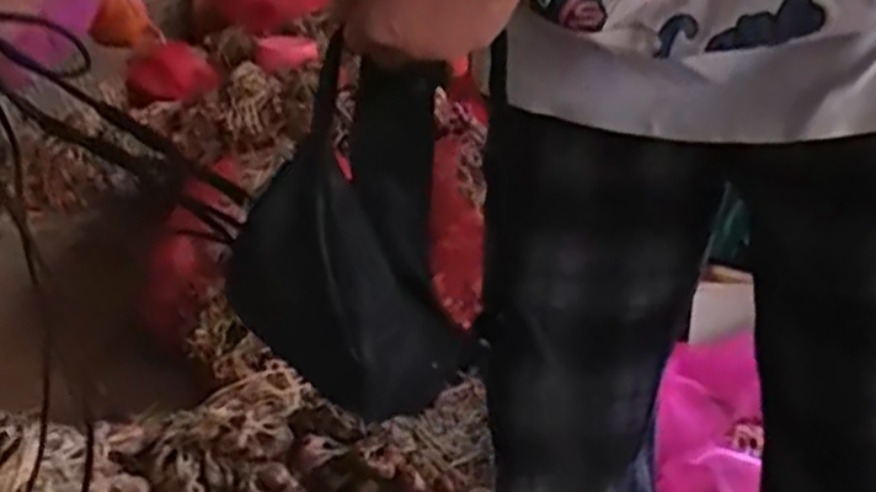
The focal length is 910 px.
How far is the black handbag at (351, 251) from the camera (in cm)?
55.3
